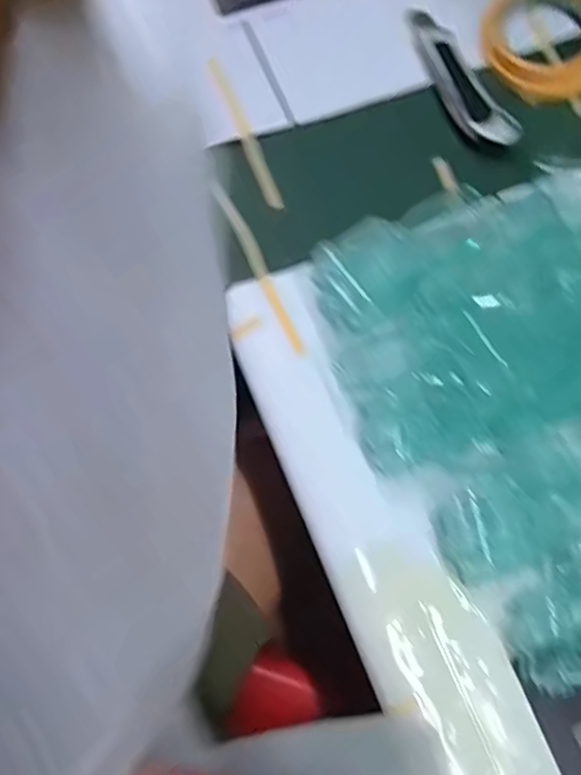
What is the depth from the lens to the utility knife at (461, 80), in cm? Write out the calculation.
Edge pixels: (407, 12), (508, 148)
True size across the line of sight ≈ 13.5 cm
Size in pixels = √((508 − 407)² + (148 − 12)²) = 169 px
Focal length ≈ 570 px
Distance = focal length × true size ÷ size in pixels = 570 × 13.5 ÷ 169 = 45.5 cm
